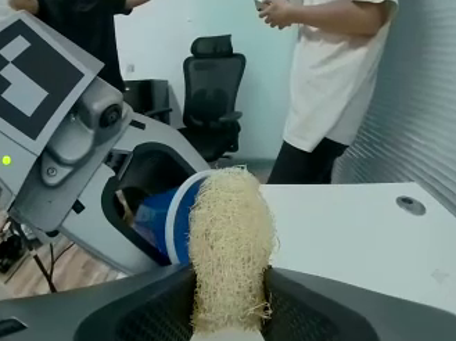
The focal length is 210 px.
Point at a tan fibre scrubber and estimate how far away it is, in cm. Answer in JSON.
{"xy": [230, 221], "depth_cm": 10.2}
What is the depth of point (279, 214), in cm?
35.0
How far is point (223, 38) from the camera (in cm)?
134.9
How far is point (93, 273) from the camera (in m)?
0.913
